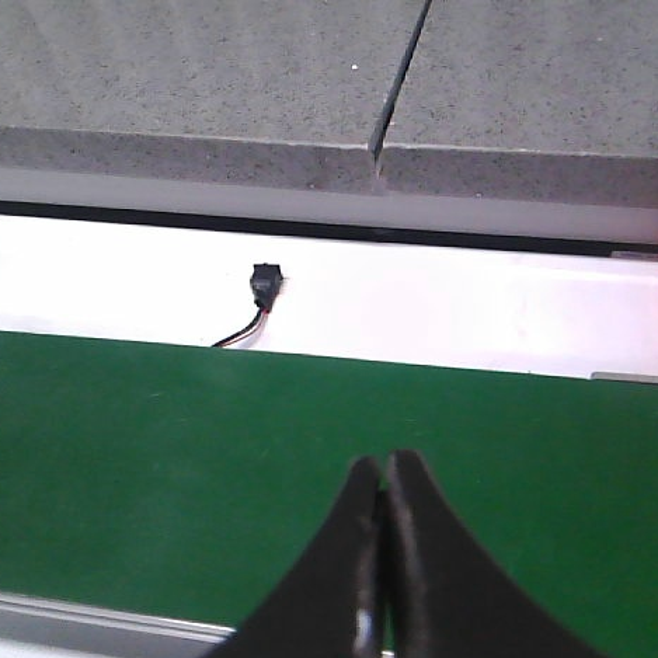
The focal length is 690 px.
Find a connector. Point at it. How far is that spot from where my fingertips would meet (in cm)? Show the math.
Where the fingertips would meet: at (396, 510), depth ≈ 11.7 cm
Connector: at (265, 281), depth ≈ 50.5 cm
Ahead = object depth - fingertip depth = 50.5 - 11.7 = 38.8 cm
Right of the fingertips ≈ -8.6 cm
Down from the fingertips ≈ -6.1 cm
Distance = √(ahead² + right² + down²) = √(38.8² + (-8.6)² + (-6.1)²) = 40.2 cm
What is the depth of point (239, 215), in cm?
56.9
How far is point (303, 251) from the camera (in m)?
0.549
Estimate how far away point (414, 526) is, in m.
0.087
